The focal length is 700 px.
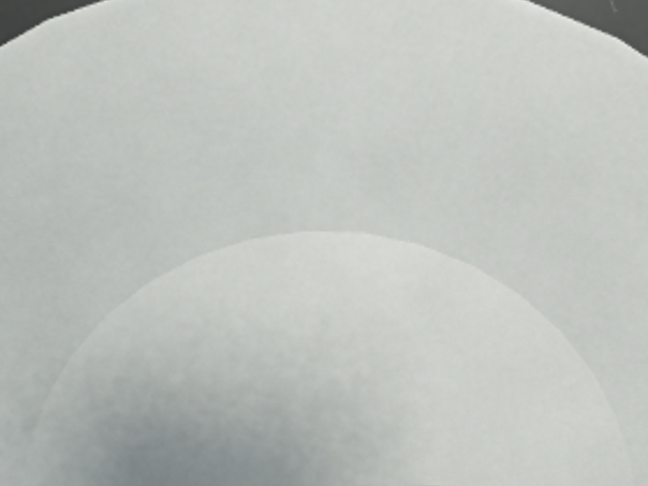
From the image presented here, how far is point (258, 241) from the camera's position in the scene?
0.541 feet

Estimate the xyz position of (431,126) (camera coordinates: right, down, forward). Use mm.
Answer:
(23, -25, 147)

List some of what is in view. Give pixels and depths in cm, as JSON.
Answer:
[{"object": "plate", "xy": [271, 373], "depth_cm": 17.1}]

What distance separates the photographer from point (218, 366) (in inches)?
6.75

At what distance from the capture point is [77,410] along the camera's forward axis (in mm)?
176

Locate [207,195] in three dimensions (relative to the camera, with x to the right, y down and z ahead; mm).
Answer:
(-26, -11, 160)

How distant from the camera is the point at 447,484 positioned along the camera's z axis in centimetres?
17.2

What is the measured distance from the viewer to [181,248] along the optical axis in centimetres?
16.6

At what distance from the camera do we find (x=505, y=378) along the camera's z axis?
6.53 inches

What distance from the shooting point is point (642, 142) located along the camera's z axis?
13.8 cm

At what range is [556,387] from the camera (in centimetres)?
16.5
